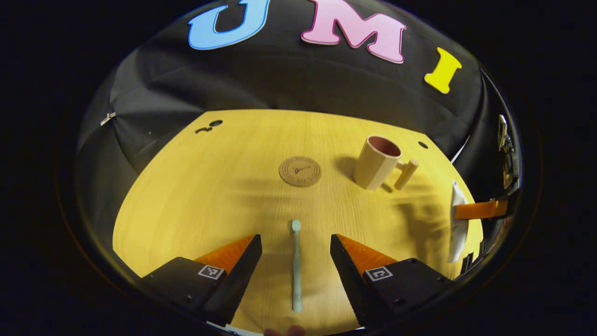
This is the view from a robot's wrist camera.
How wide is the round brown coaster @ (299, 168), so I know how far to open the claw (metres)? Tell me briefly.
Roughly 0.092 metres.
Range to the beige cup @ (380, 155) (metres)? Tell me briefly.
Maybe 0.231 metres.
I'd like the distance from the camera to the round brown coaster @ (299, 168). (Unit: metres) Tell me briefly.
That's 0.330 metres.
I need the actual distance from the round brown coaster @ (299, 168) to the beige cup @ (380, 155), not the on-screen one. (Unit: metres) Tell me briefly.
Straight line: 0.173 metres.
